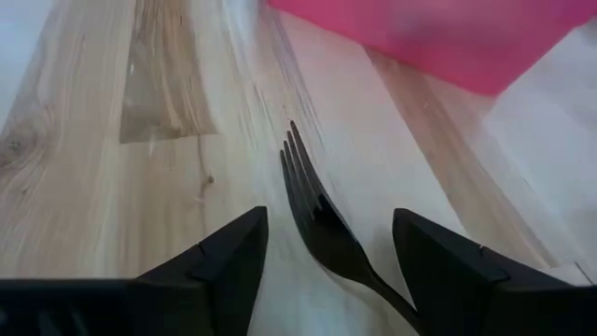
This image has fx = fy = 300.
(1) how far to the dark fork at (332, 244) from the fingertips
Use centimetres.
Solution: roughly 0.8 centimetres
